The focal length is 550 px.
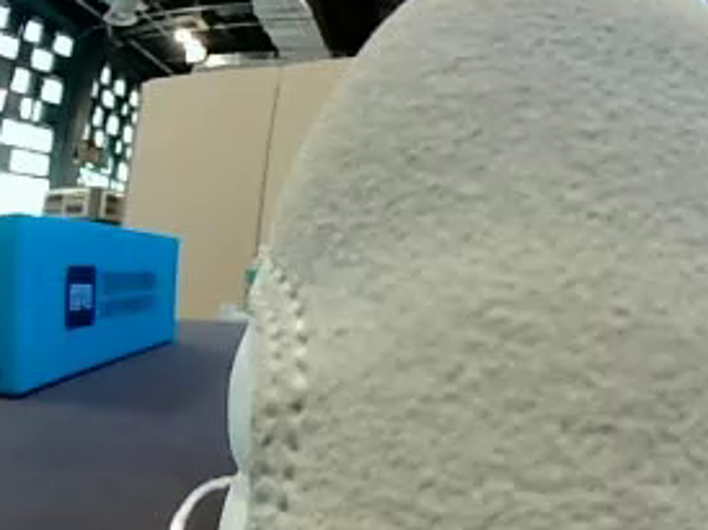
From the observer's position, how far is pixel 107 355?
52.4 cm

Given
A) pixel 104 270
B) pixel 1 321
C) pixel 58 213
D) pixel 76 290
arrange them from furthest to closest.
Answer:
pixel 58 213 → pixel 104 270 → pixel 76 290 → pixel 1 321

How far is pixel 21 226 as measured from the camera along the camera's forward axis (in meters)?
0.371

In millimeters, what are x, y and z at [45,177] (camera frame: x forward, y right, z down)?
(6077, -3888, -1316)

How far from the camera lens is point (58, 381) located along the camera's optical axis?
1.395 ft

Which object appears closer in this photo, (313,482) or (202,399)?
(313,482)

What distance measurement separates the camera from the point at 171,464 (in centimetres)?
25.9

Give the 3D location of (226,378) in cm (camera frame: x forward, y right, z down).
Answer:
(48.4, -11.8, 9.8)

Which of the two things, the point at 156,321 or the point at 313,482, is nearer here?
the point at 313,482

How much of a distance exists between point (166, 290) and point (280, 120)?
1.993 metres

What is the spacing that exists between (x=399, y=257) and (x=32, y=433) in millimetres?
332

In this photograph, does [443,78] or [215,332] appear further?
[215,332]

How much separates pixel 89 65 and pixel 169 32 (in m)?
1.124

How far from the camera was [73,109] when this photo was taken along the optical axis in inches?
246.04

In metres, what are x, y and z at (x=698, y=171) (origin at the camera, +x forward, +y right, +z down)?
(0.046, 0.033, -0.011)

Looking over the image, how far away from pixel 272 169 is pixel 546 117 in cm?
255.3

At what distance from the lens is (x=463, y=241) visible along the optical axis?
0.159 feet

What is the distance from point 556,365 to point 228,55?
742.3 centimetres

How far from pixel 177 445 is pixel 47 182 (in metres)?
7.072

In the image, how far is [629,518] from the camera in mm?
37

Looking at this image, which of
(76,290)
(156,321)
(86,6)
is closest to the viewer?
(76,290)

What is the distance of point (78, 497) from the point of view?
0.206 meters

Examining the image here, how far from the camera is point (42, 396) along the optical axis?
0.378 m
